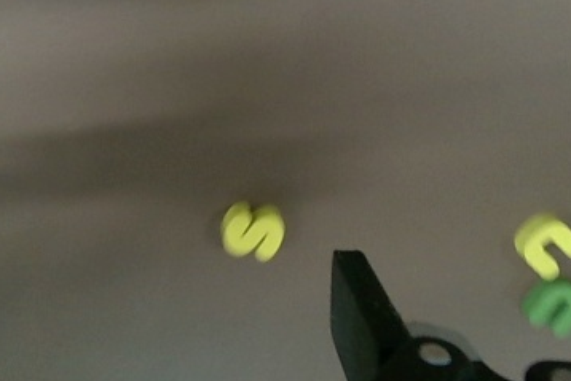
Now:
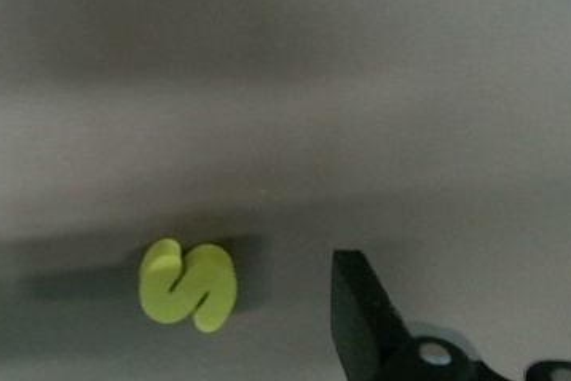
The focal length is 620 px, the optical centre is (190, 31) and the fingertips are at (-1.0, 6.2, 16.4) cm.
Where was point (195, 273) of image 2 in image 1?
[259, 222]
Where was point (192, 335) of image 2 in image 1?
[253, 264]
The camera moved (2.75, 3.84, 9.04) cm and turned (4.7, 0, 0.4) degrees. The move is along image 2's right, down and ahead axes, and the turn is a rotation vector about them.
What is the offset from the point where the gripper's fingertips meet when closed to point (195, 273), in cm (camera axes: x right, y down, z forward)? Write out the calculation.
Match in image 1: (259, 222)
Lens distortion: small
Corrected for the turn = (259, 222) rotated by (-4.7, 0, -0.4) degrees = (263, 279)
Shift in x = 263 − 195 = 68 px
Pixels from centre = 263 − 190 = 73 px
Depth = (focal length × move right − pixels from centre × move ahead) ÷ shift = (620 × 2.75 − 73 × 9.04) ÷ 68 = (1705 − 659.92) ÷ 68 = 1045.08 ÷ 68 = 15.4 cm
Right of the camera = (x − centre x) × depth ÷ focal length = (195 − 190) × 15.4 ÷ 620 = 0.1 cm
Down from the camera = (y − centre y) × depth ÷ focal length = (273 − 31) × 15.4 ÷ 620 = 6.0 cm
From the fingertips = (right, down, depth) − fingertips = (0.1, 6.0, 15.4) − (-1.0, 6.2, 16.4) = (1.1, -0.2, -1.0) cm
Between the fingers? yes
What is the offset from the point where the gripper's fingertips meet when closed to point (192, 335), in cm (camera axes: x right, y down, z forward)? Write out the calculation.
Match in image 1: (253, 264)
Lens distortion: small
Corrected for the turn = (253, 264) rotated by (-4.7, 0, -0.4) degrees = (257, 324)
Shift in x = 257 − 192 = 65 px
Pixels from centre = 257 − 190 = 67 px
Depth = (focal length × move right − pixels from centre × move ahead) ÷ shift = (620 × 2.75 − 67 × 9.04) ÷ 65 = (1705 − 605.68) ÷ 65 = 1099.32 ÷ 65 = 16.9 cm
Right of the camera = (x − centre x) × depth ÷ focal length = (192 − 190) × 16.9 ÷ 620 = 0.1 cm
Down from the camera = (y − centre y) × depth ÷ focal length = (335 − 31) × 16.9 ÷ 620 = 8.3 cm
From the fingertips = (right, down, depth) − fingertips = (0.1, 8.3, 16.9) − (-1.0, 6.2, 16.4) = (1.1, 2.1, 0.5) cm
Between the fingers? no
